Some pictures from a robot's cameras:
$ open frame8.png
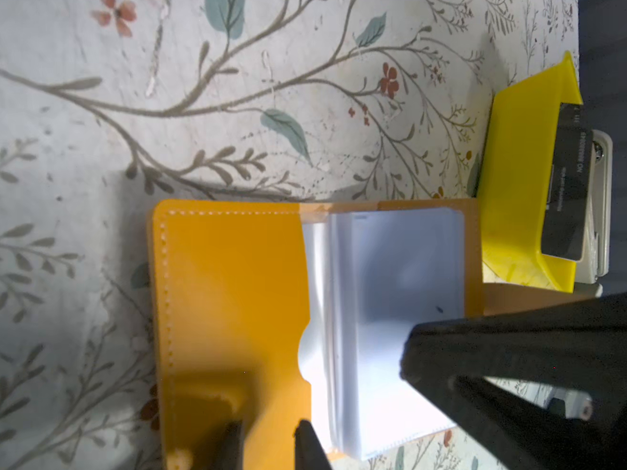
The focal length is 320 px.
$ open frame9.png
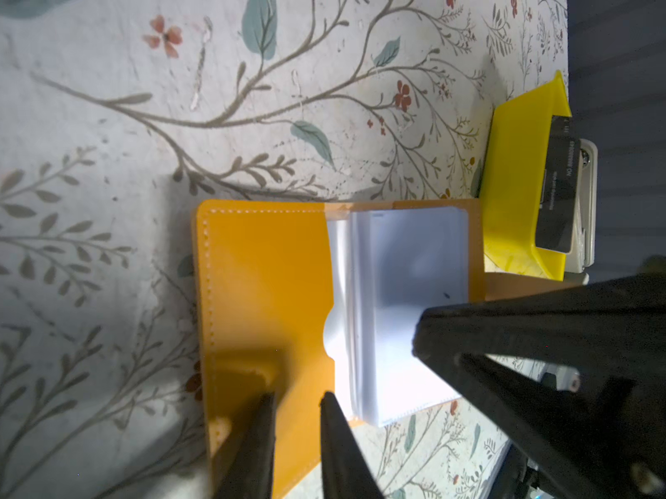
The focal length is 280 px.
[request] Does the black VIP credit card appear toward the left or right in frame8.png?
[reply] Right.
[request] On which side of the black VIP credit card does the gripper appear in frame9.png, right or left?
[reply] Left.
